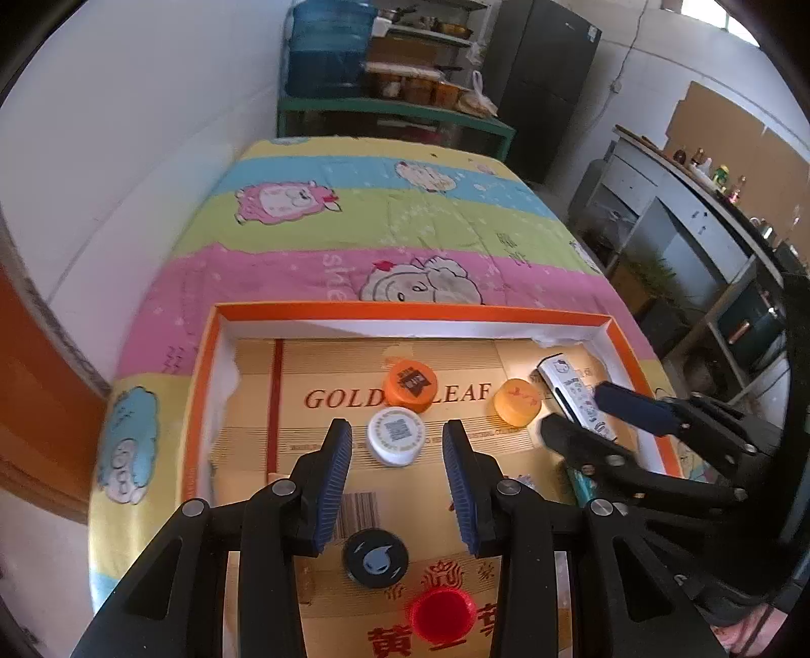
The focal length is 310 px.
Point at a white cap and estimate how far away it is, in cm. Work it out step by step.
Pixel: (395, 437)
Edge pixels: (394, 466), (397, 406)
Apparent span = √((397 - 394)² + (466 - 406)²) = 60 px
Real span ≈ 3.1 cm
Depth = focal length × real span / apparent span = 310 × 3.1 / 60 = 16.0 cm
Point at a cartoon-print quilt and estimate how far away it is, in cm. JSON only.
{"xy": [319, 218], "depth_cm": 28.7}
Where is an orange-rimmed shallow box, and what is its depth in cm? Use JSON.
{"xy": [279, 368], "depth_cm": 17.7}
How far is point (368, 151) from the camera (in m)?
0.441
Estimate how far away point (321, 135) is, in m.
1.403
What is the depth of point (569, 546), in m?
0.061
